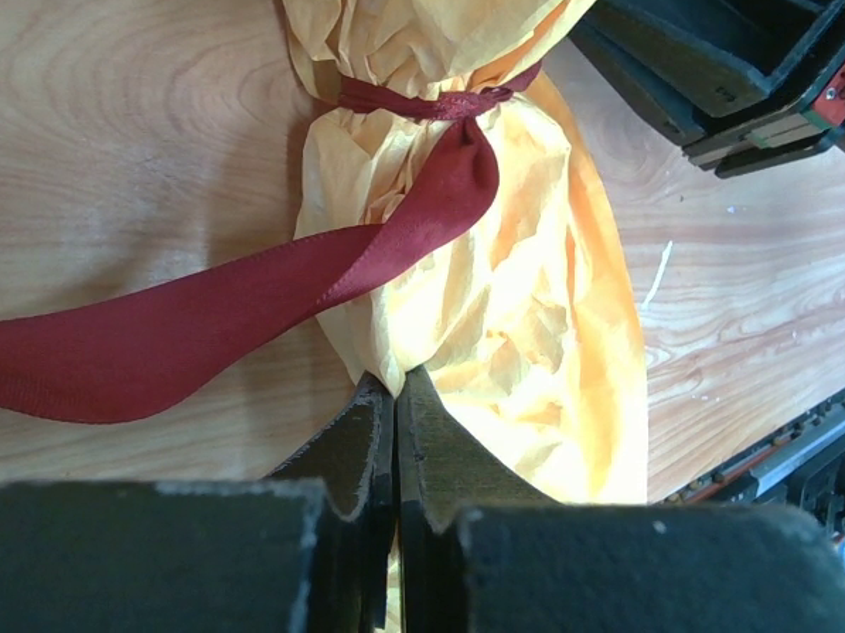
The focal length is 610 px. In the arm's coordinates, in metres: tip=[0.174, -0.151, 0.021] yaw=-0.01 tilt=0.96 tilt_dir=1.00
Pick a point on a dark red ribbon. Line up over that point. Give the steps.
Dark red ribbon: at (101, 363)
Spot straight below the gripper: (351, 356)
Gap right in the picture ≈ -0.065 m
Gap up in the picture ≈ 0.009 m
Picture right, in the arm's axes = (cos(yaw), sin(yaw)) = (cos(-0.01), sin(-0.01)) = (1.000, -0.010)
Picture up, in the arm's axes = (-sin(yaw), cos(yaw)) = (0.010, 1.000)
Move = gap right × picture right + gap up × picture up = -0.065 × (1.000, -0.010) + 0.009 × (0.010, 1.000) = (-0.065, 0.010) m
New position = tip + move = (0.174, -0.151) + (-0.065, 0.010) = (0.109, -0.141) m
Distance to move = √((-0.065)² + 0.010²) = 0.066 m
Lined up before moving (within 0.02 m)? 0.066 ≥ 0.02, so no
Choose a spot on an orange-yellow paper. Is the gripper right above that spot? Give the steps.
Orange-yellow paper: at (508, 313)
Spot straight below the gripper: (351, 356)
Gap right in the picture ≈ 0.020 m
Gap up in the picture ≈ 0.014 m
Picture right, in the arm's axes = (cos(yaw), sin(yaw)) = (cos(-0.01), sin(-0.01)) = (1.000, -0.010)
Picture up, in the arm's axes = (-sin(yaw), cos(yaw)) = (0.010, 1.000)
Move = gap right × picture right + gap up × picture up = 0.020 × (1.000, -0.010) + 0.014 × (0.010, 1.000) = (0.020, 0.014) m
New position = tip + move = (0.174, -0.151) + (0.020, 0.014) = (0.194, -0.137) m
Distance to move = √(0.020² + 0.014²) = 0.024 m
Lined up (within 0.02 m)? 0.024 ≥ 0.02, so no
